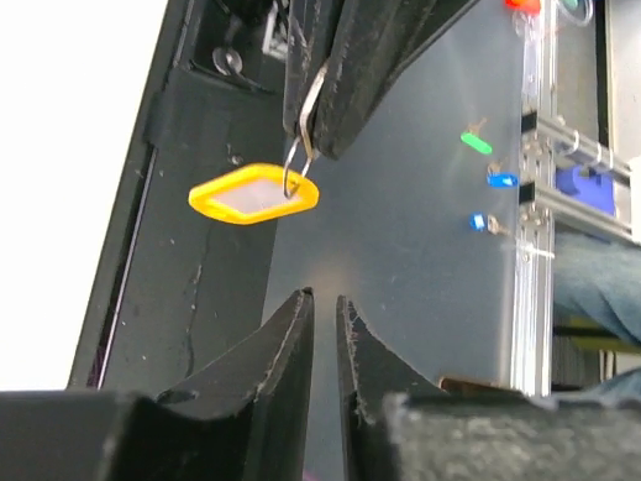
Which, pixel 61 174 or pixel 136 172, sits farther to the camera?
pixel 136 172

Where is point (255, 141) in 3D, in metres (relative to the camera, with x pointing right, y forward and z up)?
(-0.069, 0.518, 0.104)

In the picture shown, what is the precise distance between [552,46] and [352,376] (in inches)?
35.00

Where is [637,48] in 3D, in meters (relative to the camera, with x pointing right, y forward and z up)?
(1.478, 2.190, 0.891)

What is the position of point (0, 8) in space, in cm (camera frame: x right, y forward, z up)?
(-27.2, 42.3, 19.7)

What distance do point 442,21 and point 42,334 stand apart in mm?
401

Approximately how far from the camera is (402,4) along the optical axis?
0.314 feet

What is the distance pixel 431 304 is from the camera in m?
0.602

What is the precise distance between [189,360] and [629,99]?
2.453 m

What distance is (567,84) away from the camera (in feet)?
7.227

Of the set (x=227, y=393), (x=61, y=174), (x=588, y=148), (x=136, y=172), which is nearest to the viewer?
(x=227, y=393)

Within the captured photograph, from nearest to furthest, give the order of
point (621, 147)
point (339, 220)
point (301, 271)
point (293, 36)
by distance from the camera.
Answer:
point (293, 36) → point (301, 271) → point (339, 220) → point (621, 147)

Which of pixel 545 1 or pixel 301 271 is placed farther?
pixel 545 1

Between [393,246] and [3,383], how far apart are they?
407 millimetres

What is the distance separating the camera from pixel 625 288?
0.804 metres

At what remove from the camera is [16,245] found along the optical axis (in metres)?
0.400

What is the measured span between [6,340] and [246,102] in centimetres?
31.1

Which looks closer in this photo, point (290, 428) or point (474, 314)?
point (290, 428)

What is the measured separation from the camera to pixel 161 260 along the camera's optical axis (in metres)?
0.454

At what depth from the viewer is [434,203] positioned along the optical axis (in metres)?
0.629

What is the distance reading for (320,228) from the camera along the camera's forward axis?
21.35 inches

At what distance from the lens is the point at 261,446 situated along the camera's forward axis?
0.237ft

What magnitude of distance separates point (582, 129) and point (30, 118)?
2350mm
